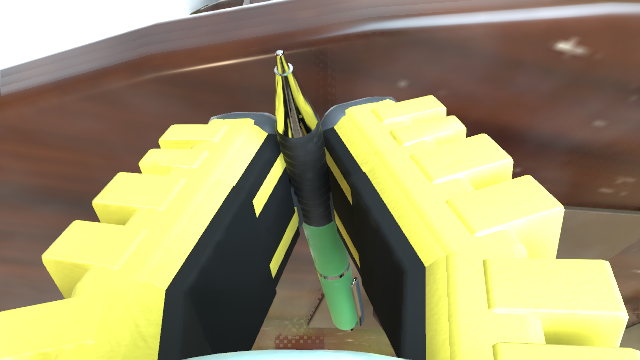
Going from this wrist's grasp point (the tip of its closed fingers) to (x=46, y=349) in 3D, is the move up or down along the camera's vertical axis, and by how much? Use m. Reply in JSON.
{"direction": "down", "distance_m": 0.019}

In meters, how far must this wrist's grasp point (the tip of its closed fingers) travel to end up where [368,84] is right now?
0.056

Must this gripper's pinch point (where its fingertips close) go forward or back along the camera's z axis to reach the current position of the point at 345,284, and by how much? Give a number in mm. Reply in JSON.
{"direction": "forward", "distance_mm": 46}

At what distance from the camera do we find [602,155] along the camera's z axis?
198 mm

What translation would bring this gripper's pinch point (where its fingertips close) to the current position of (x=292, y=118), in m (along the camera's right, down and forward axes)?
(-0.003, -0.014, -0.018)

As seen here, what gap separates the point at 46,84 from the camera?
0.162 metres

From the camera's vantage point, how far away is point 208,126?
11.2 cm

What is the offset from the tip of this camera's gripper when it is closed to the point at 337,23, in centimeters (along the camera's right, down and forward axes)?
(0.7, -4.5, 3.0)

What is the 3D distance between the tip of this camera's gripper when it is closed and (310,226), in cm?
1.6

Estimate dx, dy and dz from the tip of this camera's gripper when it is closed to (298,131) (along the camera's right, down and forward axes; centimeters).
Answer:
(-0.2, -1.2, -1.5)

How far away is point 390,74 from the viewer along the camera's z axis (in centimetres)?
15.9

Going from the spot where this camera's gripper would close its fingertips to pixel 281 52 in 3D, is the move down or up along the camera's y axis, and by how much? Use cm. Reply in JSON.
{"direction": "up", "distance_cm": 2.4}

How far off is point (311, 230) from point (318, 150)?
0.030 meters

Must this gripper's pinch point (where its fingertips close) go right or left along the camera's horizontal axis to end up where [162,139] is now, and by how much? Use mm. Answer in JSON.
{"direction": "left", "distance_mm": 30}

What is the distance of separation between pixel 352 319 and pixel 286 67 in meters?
0.119

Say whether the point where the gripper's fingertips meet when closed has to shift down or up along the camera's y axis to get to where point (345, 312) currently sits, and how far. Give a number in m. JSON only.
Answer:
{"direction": "down", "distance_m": 0.041}

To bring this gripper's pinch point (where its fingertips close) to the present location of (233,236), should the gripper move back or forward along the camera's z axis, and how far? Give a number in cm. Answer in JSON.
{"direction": "back", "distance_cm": 2.4}

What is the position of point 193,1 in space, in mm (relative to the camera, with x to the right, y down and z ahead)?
(-236, -333, 1020)

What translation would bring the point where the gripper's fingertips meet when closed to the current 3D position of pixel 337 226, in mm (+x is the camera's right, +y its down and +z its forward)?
(6, 8, 7)
